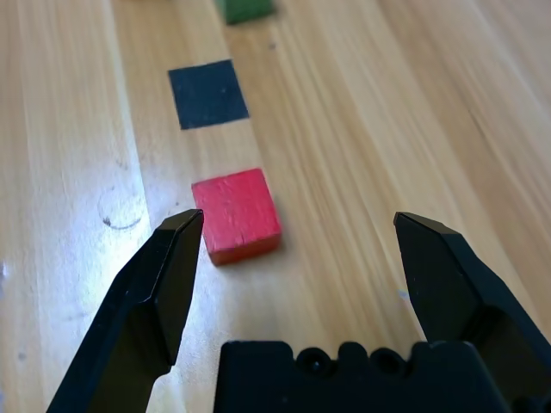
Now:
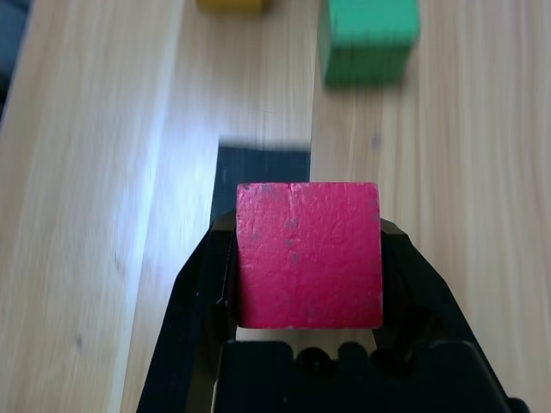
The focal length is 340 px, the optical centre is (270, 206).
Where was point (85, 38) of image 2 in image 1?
[38, 34]
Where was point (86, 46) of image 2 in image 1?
[41, 39]
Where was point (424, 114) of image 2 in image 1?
[295, 24]
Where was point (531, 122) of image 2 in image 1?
[357, 11]
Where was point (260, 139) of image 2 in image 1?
[195, 62]
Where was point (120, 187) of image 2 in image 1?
[103, 117]
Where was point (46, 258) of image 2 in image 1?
[63, 170]
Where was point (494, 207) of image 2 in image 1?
[354, 57]
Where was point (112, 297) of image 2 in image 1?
[123, 181]
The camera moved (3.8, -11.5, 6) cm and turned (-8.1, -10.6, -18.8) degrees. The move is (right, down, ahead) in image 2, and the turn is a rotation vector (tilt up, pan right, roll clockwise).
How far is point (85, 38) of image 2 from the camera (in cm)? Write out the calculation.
Match in image 1: (38, 34)
Lens distortion: small
Without the rotation = (38, 34) rotated by (8.1, 10.6, 18.8) degrees = (176, -70)
Shift in y = -70 - 38 = -108 px
Pixels from centre = -70 - 206 = -276 px
Depth = (focal length * move down - pixels from centre * move ahead) / shift = (340 * (-11.5) - (-276) * 6) / (-108) = (-3910 - (-1656)) / (-108) = -2254 / (-108) = 20.9 cm
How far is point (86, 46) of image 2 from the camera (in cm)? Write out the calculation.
Match in image 1: (41, 39)
Lens distortion: small
Without the rotation = (41, 39) rotated by (8.1, 10.6, 18.8) degrees = (177, -64)
Shift in y = -64 - 46 = -110 px
Pixels from centre = -64 - 206 = -270 px
Depth = (focal length * move down - pixels from centre * move ahead) / shift = (340 * (-11.5) - (-270) * 6) / (-110) = (-3910 - (-1620)) / (-110) = -2290 / (-110) = 20.8 cm
